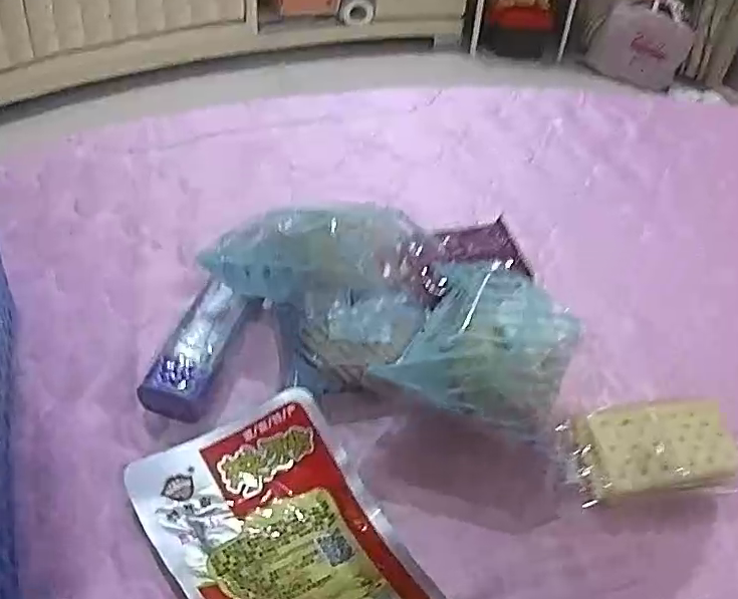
Q1. Work out which of the spot at (17, 502) and the spot at (86, 19) is closer to the camera.
A1. spot at (17, 502)

Q2. For the log: distance between the spot at (265, 525) and the red pouch located at (300, 588)? Give it in inches. Digits only. If it isn't there, say 'null'.
A2. 1.1

Q3. Where along the depth axis is the spot at (51, 540), counting from the camera? Give it in inches. Digits only.
A3. 7.7

